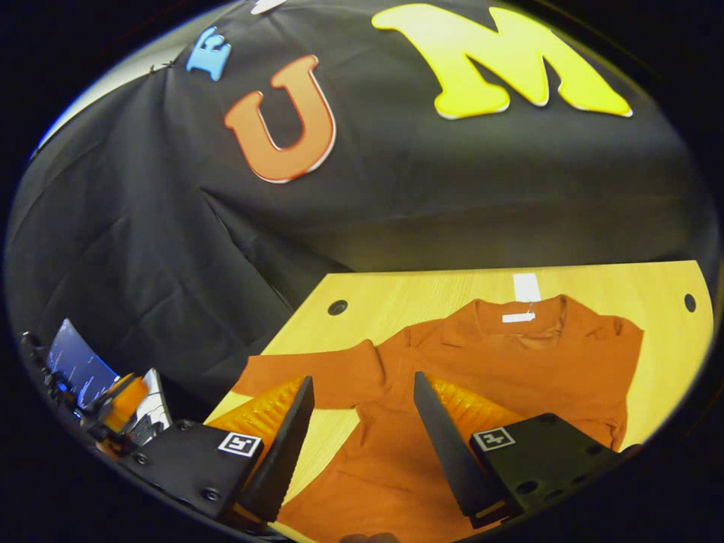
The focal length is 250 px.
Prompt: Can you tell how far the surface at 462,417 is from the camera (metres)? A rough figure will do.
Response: 0.09 metres or so.

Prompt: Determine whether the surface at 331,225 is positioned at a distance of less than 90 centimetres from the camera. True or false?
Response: true

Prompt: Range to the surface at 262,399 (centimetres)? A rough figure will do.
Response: 11 centimetres.

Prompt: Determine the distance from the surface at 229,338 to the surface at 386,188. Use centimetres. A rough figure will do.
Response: roughly 82 centimetres

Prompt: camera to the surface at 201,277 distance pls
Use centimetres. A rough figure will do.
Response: Roughly 68 centimetres from the viewpoint.

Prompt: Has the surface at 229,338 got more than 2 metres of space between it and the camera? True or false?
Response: false

